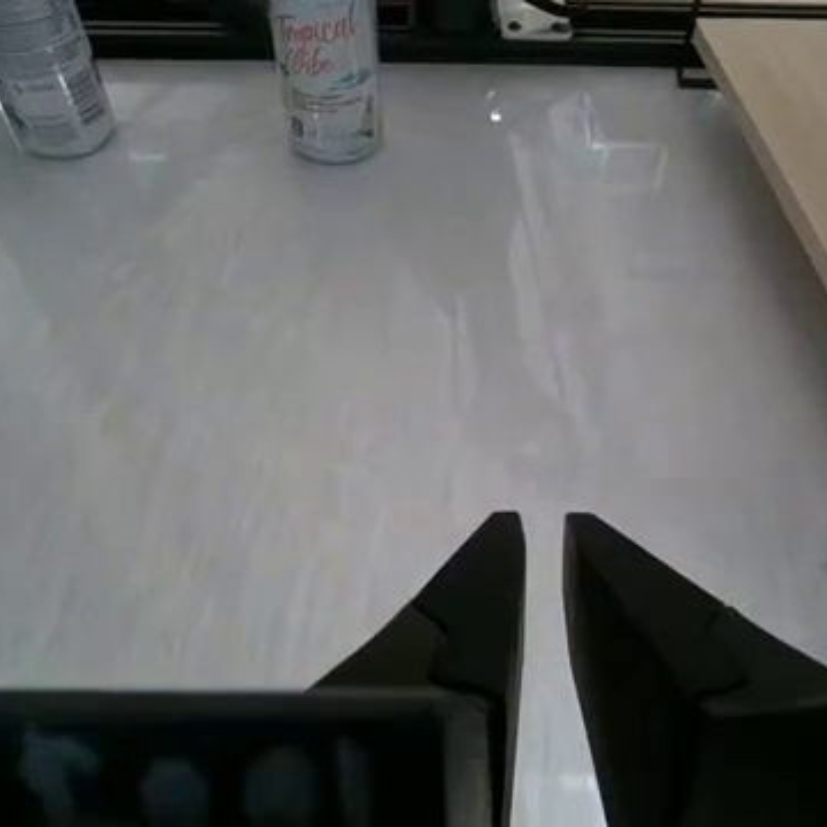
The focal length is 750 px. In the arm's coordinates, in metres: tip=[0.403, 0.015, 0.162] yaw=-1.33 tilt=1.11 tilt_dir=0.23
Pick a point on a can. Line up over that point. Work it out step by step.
Can: pixel (325, 44)
Where the gripper would land: below the image
Error right in the image ≈ -0.090 m
Error up in the image ≈ 0.345 m
Image right, in the arm's axes = (cos(yaw), sin(yaw)) = (cos(-1.33), sin(-1.33)) = (0.238, -0.971)
Image up, in the arm's axes = (-sin(yaw), cos(yaw)) = (0.971, 0.238)
Move = error right × image right + error up × image up = -0.090 × (0.238, -0.971) + 0.345 × (0.971, 0.238) = (0.314, 0.169) m
Target = tip + move = (0.403, 0.015) + (0.314, 0.169) = (0.717, 0.184) m
Length of the move = √(0.314² + 0.169²) = 0.357 m
Already lined up (within 0.02 m)? 0.357 ≥ 0.02, so no
